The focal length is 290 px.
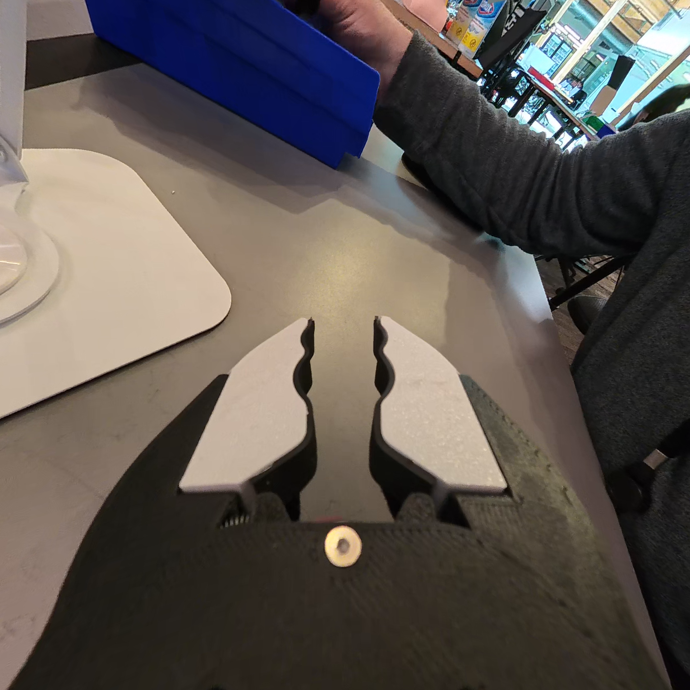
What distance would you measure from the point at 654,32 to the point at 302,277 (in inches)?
304.22

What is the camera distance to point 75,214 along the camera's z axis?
0.592 ft

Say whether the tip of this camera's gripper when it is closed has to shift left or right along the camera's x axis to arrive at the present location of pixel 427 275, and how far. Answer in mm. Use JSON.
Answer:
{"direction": "right", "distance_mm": 92}

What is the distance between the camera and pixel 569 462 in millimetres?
264

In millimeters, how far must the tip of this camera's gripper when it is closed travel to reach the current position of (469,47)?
1808

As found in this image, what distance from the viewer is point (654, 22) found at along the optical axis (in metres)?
4.284

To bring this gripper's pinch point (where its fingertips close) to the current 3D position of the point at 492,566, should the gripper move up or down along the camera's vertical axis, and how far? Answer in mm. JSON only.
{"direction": "down", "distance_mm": 46}

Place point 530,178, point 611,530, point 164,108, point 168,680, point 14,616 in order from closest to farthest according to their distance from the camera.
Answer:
point 168,680 → point 14,616 → point 611,530 → point 164,108 → point 530,178

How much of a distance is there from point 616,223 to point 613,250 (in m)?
0.045

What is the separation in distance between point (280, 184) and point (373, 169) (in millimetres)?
173

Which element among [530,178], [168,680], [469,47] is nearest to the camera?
[168,680]

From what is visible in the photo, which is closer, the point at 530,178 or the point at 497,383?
the point at 497,383

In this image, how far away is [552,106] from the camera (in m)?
4.159

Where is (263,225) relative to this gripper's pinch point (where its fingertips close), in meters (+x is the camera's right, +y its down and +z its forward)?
(-0.071, -0.093, 0.109)

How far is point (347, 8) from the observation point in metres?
0.280

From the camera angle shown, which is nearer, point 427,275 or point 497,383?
point 497,383

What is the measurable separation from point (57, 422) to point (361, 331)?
7.25 inches

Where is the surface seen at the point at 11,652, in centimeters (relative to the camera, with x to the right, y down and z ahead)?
(-11.1, 10.2, 9.6)

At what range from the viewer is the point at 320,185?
32.3cm

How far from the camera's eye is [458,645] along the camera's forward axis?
0.129ft

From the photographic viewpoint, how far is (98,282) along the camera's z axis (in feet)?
0.543

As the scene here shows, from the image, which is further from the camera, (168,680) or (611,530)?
(611,530)

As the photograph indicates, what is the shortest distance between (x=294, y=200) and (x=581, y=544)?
31.3 centimetres

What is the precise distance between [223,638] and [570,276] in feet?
10.468

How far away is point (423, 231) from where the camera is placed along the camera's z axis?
37.3 cm

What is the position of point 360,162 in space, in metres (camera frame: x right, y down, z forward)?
(0.021, -0.250, 0.397)

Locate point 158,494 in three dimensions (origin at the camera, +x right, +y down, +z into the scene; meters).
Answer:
(-0.039, 0.031, 0.060)
